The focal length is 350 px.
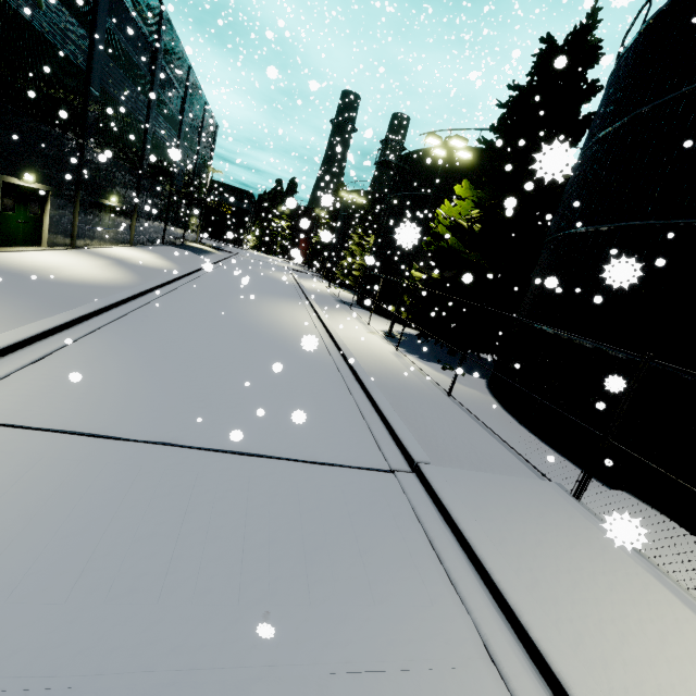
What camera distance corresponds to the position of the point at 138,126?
22562mm

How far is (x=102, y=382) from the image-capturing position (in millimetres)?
6434

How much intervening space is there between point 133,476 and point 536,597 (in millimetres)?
5094

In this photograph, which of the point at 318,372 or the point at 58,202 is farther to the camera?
the point at 58,202

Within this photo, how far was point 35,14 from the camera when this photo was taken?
40.7 feet

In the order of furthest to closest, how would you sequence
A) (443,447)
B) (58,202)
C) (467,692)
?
(58,202) → (443,447) → (467,692)

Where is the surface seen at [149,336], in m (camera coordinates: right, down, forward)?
(-5.32, -0.31, 9.33)

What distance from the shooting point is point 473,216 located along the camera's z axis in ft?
59.9

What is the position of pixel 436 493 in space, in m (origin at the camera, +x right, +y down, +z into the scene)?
(1.41, 2.32, 5.55)

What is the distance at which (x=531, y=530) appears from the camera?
527cm

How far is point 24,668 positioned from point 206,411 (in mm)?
4168

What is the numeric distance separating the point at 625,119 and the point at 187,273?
19.8 meters

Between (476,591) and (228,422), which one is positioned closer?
(476,591)

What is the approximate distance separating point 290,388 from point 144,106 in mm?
24921

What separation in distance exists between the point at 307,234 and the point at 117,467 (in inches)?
3048

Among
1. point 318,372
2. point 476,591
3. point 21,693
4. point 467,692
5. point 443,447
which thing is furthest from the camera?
point 318,372

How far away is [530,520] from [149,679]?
529 cm

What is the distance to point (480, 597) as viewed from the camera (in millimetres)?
4035

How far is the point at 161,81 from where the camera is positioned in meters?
24.9

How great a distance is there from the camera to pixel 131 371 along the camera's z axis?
7148 millimetres

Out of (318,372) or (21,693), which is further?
(318,372)

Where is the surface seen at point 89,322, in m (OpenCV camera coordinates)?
(-6.59, -0.65, 8.88)

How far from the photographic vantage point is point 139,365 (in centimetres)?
749
